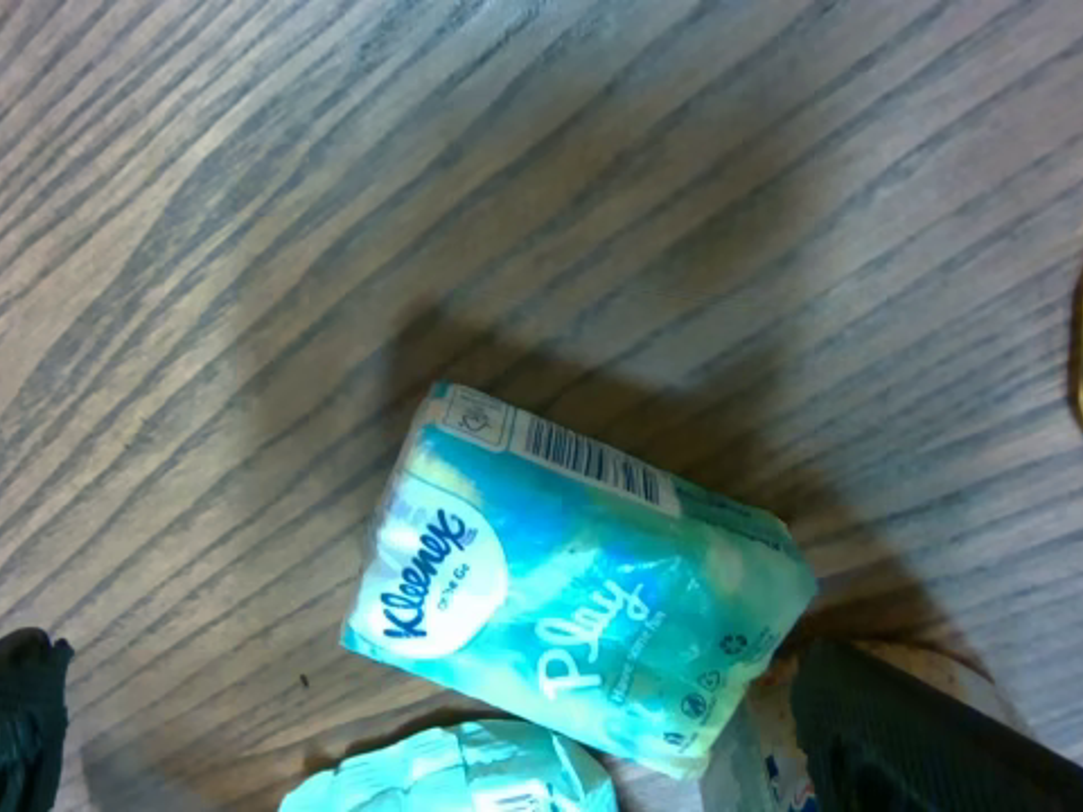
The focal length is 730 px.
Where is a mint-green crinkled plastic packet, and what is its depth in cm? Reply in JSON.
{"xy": [580, 589], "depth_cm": 12.7}
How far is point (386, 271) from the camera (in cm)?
13.9
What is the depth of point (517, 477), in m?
0.125
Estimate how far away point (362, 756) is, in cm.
18.3
